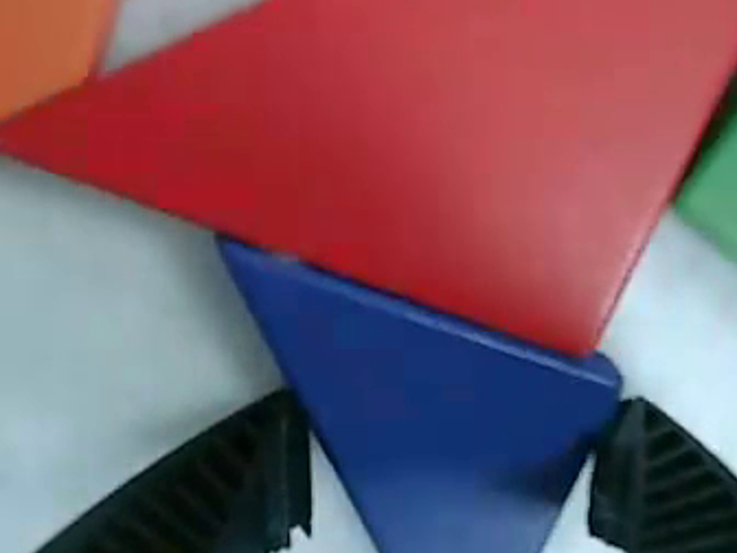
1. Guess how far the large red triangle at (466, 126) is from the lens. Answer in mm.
It's 105 millimetres away.
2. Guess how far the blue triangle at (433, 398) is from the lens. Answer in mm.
111 millimetres or so.
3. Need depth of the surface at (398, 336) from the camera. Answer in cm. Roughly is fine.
Maybe 11 centimetres.
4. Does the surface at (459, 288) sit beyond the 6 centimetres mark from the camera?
Yes
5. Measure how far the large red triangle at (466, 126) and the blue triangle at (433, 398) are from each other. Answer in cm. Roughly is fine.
Best guess: 3 centimetres.
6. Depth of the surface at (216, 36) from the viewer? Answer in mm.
Estimated at 100 millimetres.
